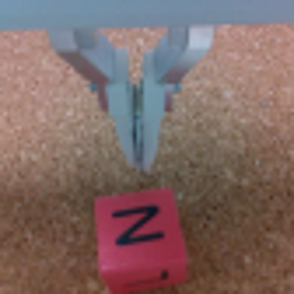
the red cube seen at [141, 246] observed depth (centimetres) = 14.9
